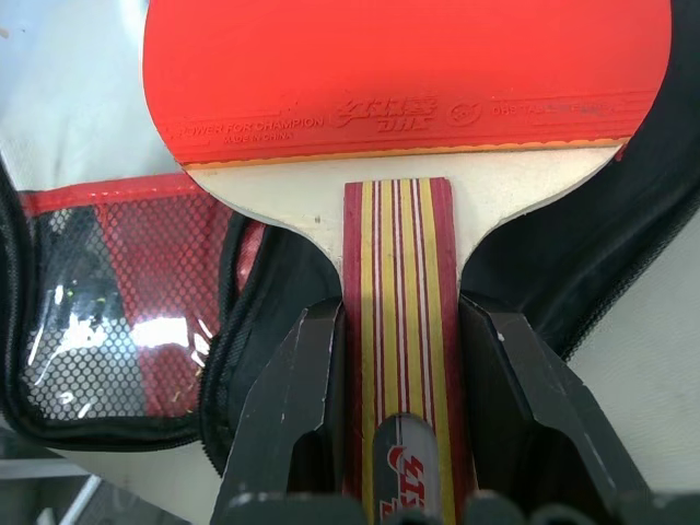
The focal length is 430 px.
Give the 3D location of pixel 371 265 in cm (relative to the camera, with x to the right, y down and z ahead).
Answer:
(0.6, 0.1, 9.0)

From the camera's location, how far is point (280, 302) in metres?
0.18

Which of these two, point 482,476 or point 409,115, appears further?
point 409,115

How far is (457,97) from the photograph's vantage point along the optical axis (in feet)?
0.34

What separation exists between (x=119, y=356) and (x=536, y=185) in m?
0.18

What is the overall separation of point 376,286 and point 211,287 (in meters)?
0.12

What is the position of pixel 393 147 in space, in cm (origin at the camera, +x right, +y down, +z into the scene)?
(1.2, -2.8, 10.6)

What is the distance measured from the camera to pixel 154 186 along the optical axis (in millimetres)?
206

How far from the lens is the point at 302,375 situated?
2.58 inches

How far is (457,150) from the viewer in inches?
4.09

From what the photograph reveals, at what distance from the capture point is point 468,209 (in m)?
0.10

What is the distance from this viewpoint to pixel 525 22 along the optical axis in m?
0.10

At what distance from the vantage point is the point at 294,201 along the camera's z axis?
106 millimetres

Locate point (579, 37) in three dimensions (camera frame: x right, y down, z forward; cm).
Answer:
(5.6, -5.4, 10.2)

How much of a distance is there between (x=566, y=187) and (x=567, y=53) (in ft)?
0.11

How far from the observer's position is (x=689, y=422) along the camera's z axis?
10.6 cm

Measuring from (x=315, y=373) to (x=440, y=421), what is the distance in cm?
2.7

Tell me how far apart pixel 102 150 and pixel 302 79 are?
6.10 inches

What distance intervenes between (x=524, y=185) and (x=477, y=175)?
1.1cm

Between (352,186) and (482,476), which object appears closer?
(482,476)
